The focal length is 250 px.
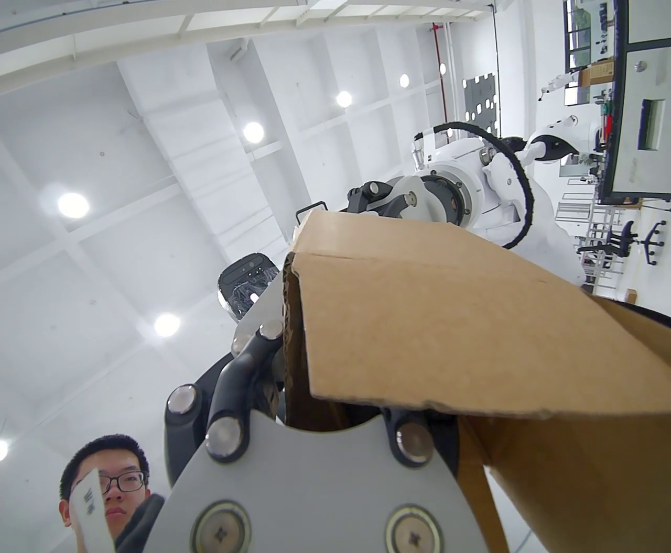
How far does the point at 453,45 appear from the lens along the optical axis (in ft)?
17.44

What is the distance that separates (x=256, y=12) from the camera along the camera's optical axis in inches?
126.54

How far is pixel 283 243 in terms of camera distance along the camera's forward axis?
170.50 inches

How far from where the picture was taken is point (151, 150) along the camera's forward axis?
311.0cm

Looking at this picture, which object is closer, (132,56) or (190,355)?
(132,56)

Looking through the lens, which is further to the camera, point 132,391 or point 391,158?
point 391,158

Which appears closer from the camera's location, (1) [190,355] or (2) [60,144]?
(2) [60,144]

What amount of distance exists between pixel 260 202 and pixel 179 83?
70.69 inches

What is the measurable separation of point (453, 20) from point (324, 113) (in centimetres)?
379.1

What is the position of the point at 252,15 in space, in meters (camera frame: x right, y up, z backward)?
(-1.037, 3.500, -3.250)

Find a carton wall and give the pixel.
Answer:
[293, 356]

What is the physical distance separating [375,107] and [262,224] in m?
3.02

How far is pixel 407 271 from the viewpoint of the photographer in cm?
8.6

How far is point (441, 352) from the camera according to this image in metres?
0.07

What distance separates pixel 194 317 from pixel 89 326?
3.864 ft

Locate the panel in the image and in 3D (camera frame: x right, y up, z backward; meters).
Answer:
[445,335], at (0.032, -0.018, -0.069)

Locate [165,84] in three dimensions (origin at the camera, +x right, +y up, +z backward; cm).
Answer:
(-202.5, 230.9, -298.3)

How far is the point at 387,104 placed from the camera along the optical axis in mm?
4712

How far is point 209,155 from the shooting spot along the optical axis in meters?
3.40
